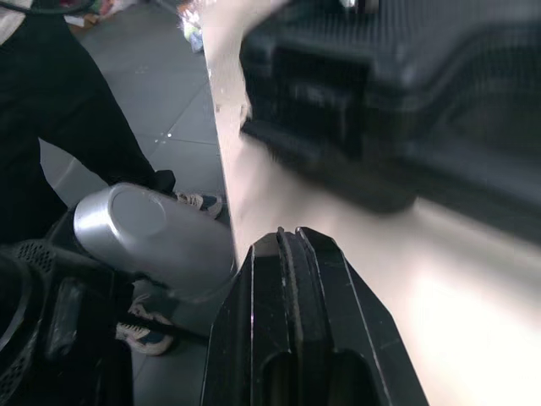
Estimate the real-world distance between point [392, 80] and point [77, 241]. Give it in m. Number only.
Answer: 0.288
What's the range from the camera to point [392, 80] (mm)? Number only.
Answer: 82
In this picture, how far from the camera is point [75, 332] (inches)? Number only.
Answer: 8.5
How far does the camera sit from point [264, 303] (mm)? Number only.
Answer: 62
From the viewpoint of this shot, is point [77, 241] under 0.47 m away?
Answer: Yes
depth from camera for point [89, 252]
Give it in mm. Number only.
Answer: 284
